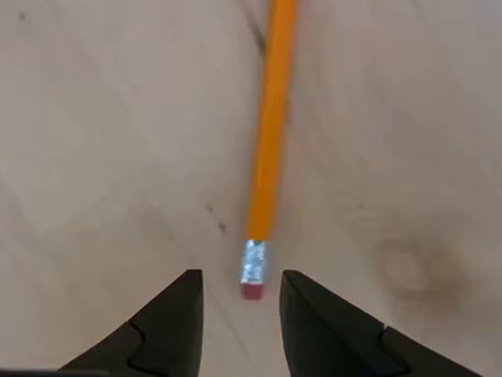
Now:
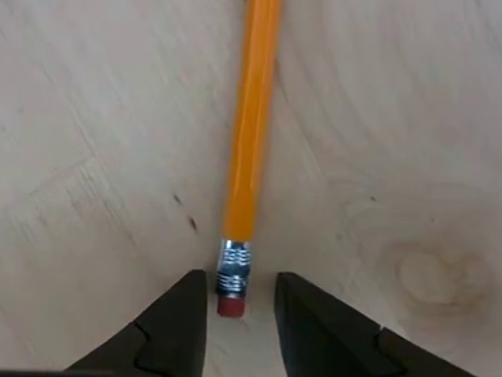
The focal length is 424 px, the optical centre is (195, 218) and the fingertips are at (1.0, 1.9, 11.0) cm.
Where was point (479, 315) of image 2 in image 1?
[450, 301]
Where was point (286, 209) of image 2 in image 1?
[296, 215]
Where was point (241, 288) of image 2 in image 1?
[260, 277]
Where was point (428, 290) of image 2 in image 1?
[408, 279]
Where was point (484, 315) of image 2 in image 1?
[455, 301]
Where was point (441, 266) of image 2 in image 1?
[419, 260]
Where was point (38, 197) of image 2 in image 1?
[102, 207]
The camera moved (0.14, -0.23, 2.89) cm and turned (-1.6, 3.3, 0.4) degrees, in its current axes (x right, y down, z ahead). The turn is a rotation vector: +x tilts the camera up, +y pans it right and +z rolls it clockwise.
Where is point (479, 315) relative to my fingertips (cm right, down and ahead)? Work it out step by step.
Match in image 1: (450, 301)
Lens distortion: small
With the camera's turn undone = (450, 301) rotated by (1.6, -3.3, -0.4) degrees = (417, 285)
Disparity in x = 417 - 479 = -62 px
Pixels from centre = 417 - 195 = 222 px
Depth = (focal length · move right - pixels from centre · move ahead) / disparity = (424 · 0.14 - 222 · 2.89) / (-62) = (59.36 - 641.58) / (-62) = -582.22 / (-62) = 9.4 cm
Right of the camera = (x - centre x) · depth / focal length = (479 - 195) · 9.4 / 424 = 6.3 cm
Down from the camera = (y - centre y) · depth / focal length = (315 - 218) · 9.4 / 424 = 2.2 cm
Offset = (right, down, depth) - fingertips = (6.3, 2.2, 9.4) - (1.0, 1.9, 11.0) = (5.3, 0.3, -1.6) cm
Between the fingers? no
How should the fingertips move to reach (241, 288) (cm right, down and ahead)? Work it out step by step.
Match in image 1: (260, 277)
Lens distortion: small
With the camera's turn undone = (260, 277) rotated by (1.6, -3.3, -0.4) degrees = (235, 264)
Disparity in y = 264 - 288 = -24 px
Pixels from centre = 264 - 218 = 46 px
Depth = (focal length · move down - pixels from centre · move ahead) / disparity = (424 · (-0.23) - 46 · 2.89) / (-24) = (-97.52 - 132.94) / (-24) = -230.46 / (-24) = 9.6 cm
Right of the camera = (x - centre x) · depth / focal length = (241 - 195) · 9.6 / 424 = 1.0 cm
Down from the camera = (y - centre y) · depth / focal length = (288 - 218) · 9.6 / 424 = 1.6 cm
Offset = (right, down, depth) - fingertips = (1.0, 1.6, 9.6) - (1.0, 1.9, 11.0) = (0.0, -0.3, -1.4) cm
Between the fingers? yes
